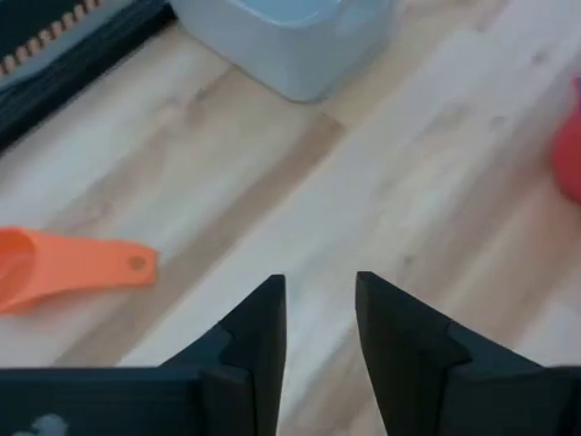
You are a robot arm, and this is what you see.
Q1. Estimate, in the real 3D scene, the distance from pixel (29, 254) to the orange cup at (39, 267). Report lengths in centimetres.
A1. 3.3 centimetres.

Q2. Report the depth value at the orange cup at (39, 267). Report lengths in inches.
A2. 10.1 inches.

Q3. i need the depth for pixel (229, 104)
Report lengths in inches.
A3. 13.3 inches.

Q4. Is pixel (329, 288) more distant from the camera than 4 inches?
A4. Yep.

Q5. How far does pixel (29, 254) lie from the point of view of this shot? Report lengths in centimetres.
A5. 28.1 centimetres.

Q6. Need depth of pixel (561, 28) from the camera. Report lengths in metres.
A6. 0.338 metres.

